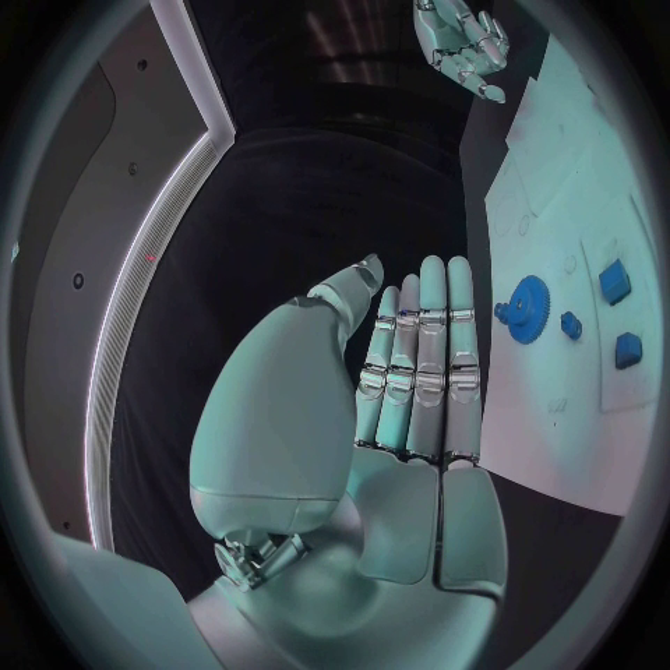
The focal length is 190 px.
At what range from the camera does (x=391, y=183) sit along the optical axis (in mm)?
728

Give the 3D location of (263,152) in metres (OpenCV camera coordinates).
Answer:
(-0.460, -0.908, 0.913)

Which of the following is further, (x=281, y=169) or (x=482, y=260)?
(x=281, y=169)

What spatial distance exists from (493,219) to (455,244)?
1.471 ft

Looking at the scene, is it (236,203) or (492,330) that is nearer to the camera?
(492,330)

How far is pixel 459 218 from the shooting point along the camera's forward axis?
2.144ft

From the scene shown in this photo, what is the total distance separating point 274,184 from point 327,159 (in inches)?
11.43

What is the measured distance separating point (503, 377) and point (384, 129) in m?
1.174

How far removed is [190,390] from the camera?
68.3cm

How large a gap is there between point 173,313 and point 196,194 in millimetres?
735

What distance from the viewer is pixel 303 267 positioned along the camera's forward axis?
2.309 feet

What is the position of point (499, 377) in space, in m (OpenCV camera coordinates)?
(0.215, 0.044, 0.195)

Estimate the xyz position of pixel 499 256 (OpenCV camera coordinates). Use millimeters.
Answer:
(258, -102, 227)

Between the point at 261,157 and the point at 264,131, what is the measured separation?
0.283 metres

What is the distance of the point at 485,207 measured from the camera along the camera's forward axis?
0.918ft

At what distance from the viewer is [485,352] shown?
0.785ft

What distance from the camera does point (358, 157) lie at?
78.7 cm

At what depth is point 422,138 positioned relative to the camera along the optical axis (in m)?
0.774

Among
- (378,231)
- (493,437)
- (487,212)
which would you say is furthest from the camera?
(378,231)

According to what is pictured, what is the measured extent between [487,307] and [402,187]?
67.8 cm

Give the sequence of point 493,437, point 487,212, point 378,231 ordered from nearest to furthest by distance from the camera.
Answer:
point 493,437
point 487,212
point 378,231

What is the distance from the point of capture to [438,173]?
71.2 cm

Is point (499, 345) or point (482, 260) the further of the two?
point (482, 260)
